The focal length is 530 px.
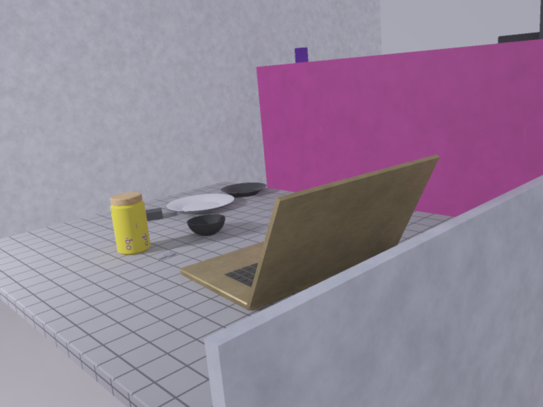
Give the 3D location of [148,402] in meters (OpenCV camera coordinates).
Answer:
(-0.144, 0.233, 0.616)

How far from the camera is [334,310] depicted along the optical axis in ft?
1.76

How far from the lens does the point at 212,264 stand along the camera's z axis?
1.01 meters

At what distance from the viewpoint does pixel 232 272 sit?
0.96m

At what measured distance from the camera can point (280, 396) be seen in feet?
1.63

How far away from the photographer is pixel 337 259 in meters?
0.90

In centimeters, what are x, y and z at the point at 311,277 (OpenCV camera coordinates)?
(6.6, 12.3, 88.1)

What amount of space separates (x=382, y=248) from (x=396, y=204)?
0.373 feet

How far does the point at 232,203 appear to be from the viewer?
4.988 feet

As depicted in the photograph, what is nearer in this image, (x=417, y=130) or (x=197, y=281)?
(x=197, y=281)

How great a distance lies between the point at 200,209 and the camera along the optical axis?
1.46 metres

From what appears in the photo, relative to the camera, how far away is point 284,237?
2.482 feet

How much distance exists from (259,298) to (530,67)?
2.803ft

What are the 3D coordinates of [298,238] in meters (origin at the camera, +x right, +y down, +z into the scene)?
(0.041, 0.052, 0.782)

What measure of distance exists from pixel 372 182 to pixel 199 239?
1.718 feet

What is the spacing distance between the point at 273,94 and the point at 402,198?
103.5 centimetres

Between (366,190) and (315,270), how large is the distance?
6.37 inches

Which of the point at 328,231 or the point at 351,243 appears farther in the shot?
the point at 351,243

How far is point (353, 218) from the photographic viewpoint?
0.84 m

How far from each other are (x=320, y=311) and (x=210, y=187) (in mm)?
1270

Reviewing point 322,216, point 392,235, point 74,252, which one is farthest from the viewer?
point 74,252

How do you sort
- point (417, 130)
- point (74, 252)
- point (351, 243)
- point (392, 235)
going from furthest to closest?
1. point (417, 130)
2. point (74, 252)
3. point (392, 235)
4. point (351, 243)

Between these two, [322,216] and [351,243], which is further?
[351,243]
